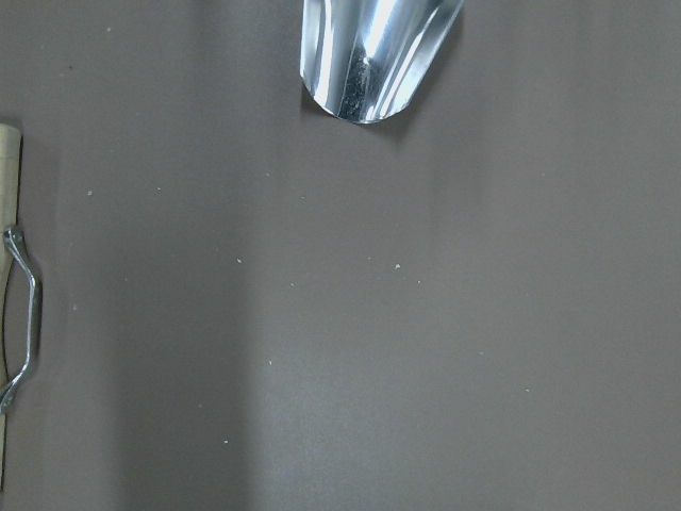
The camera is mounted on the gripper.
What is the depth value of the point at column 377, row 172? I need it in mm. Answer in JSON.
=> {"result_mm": 322}
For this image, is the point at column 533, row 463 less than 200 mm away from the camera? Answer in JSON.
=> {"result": false}
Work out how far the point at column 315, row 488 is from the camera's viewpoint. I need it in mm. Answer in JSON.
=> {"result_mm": 330}
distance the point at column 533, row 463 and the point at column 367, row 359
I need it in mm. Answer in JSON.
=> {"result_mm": 136}
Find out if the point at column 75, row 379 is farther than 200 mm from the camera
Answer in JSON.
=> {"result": true}
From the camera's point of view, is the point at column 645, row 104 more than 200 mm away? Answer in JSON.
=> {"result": true}
